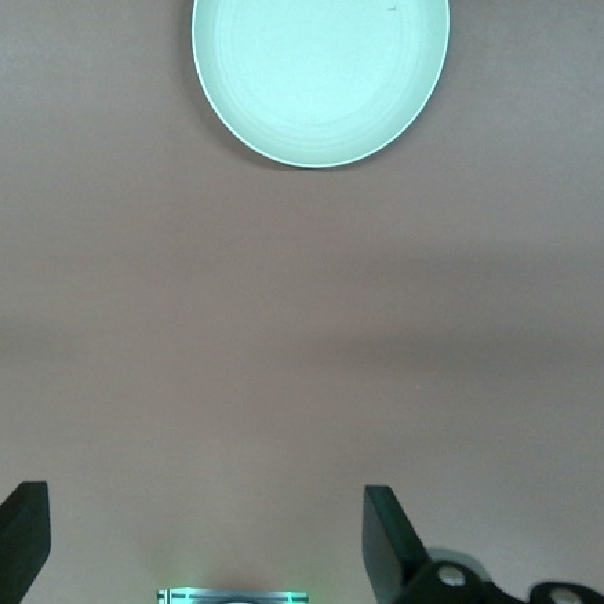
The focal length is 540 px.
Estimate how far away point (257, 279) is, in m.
0.563
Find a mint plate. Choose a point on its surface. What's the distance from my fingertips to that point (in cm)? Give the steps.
Where the fingertips would meet: pixel (211, 497), depth ≈ 16.4 cm
Mint plate: pixel (320, 59), depth ≈ 49.4 cm
Forward = object depth − fingertip depth = 49.4 − 16.4 = 33.0 cm
Right of the fingertips ≈ 8.0 cm
Down from the fingertips ≈ -28.6 cm
Straight-line distance = √(forward² + right² + down²) = √(33.0² + 8.0² + (-28.6)²) = 44.4 cm
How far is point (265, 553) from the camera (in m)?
0.678
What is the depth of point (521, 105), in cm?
50.8
